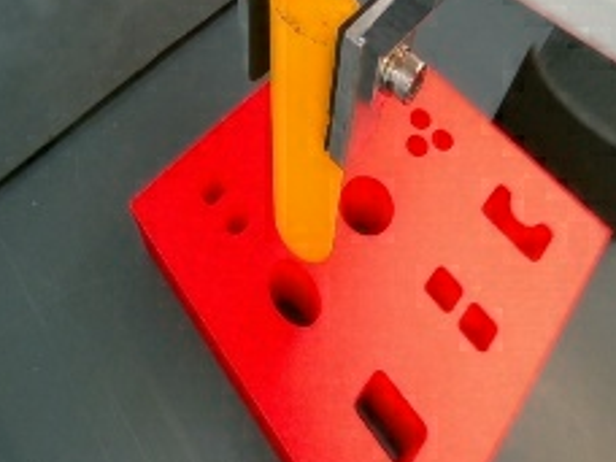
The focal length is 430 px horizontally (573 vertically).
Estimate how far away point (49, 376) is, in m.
0.28
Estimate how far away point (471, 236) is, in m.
0.28
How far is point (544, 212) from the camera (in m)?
0.28
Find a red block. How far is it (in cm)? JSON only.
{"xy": [387, 374], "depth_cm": 23.7}
